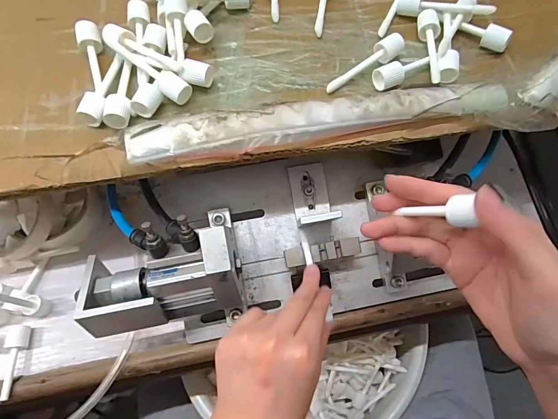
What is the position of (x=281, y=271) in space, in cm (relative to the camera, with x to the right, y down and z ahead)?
(0.3, 6.1, 35.7)

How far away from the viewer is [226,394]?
24.7 cm

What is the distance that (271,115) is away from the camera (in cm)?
28.1

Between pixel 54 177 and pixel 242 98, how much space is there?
0.515 feet

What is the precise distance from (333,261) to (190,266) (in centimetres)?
13.9

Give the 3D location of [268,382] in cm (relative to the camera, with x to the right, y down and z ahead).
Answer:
(-0.6, 11.1, 23.3)

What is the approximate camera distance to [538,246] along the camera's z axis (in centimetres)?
16.8

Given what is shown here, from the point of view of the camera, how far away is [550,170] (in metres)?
0.471

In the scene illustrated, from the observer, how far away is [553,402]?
21.0 centimetres

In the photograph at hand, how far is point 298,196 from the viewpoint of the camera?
359 millimetres

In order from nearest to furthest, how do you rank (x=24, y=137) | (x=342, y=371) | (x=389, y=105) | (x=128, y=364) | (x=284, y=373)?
(x=284, y=373) → (x=389, y=105) → (x=24, y=137) → (x=128, y=364) → (x=342, y=371)

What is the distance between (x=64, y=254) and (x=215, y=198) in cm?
18.7

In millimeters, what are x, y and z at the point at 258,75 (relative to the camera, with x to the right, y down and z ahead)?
(-17, -114, 311)

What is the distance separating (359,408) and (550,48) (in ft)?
1.593

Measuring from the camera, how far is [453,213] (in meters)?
0.198

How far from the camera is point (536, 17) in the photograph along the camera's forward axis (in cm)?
33.5

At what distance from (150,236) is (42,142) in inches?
4.56

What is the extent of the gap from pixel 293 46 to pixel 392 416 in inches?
18.58

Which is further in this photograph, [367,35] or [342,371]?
[342,371]

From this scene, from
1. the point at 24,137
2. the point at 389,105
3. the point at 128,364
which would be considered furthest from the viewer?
the point at 128,364

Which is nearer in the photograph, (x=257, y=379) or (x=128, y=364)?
(x=257, y=379)

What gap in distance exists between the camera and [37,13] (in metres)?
0.360

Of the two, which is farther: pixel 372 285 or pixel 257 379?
pixel 372 285
